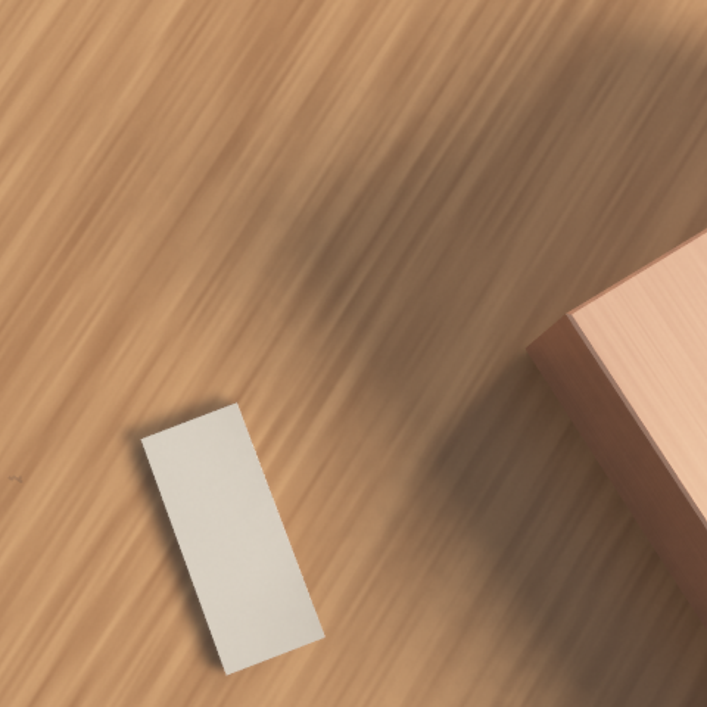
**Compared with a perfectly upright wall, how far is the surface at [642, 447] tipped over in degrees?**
0 degrees

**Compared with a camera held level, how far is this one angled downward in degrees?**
82 degrees

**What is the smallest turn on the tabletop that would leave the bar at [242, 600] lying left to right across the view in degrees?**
69 degrees

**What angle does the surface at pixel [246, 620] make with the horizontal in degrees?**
0 degrees

